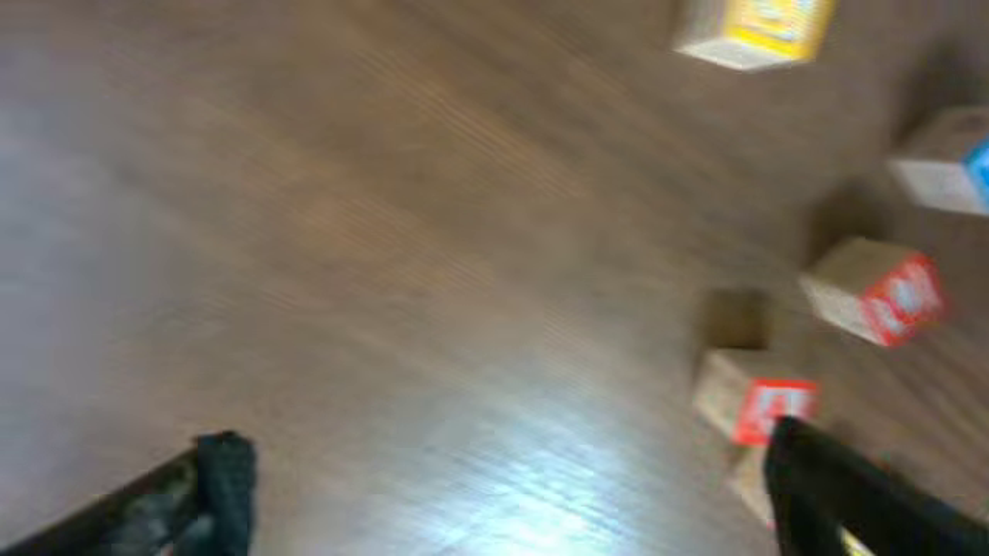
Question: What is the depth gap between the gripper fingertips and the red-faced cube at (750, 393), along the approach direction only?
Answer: The gripper's remaining advance to be level with the red-faced cube at (750, 393) is 9.1 cm.

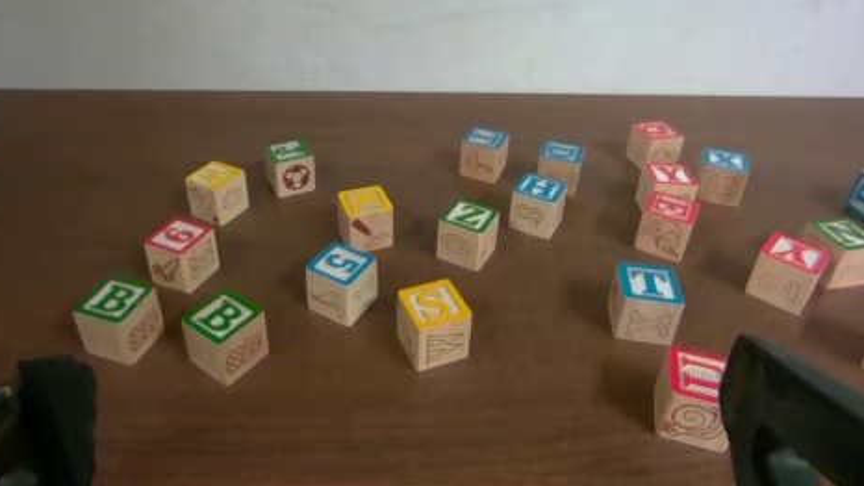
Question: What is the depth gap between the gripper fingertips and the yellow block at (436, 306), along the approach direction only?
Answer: The gripper's remaining advance to be level with the yellow block at (436, 306) is 17.4 cm.

